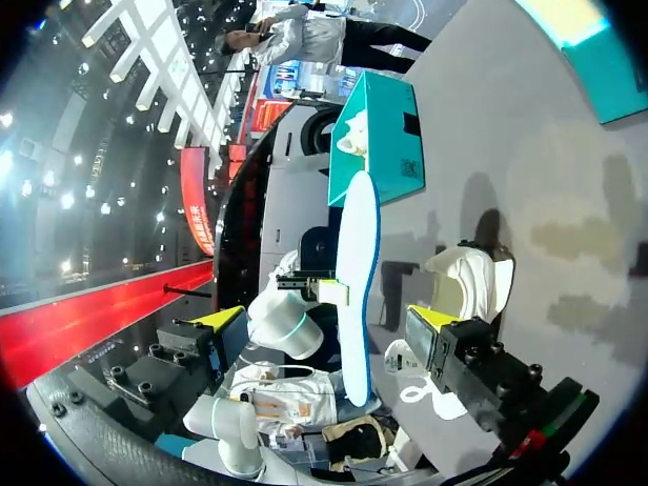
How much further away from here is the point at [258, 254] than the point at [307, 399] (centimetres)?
155.4 cm

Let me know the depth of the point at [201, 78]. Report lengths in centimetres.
499.8 cm

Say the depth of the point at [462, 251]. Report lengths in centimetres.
24.1 cm

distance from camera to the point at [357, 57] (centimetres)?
108.0 cm

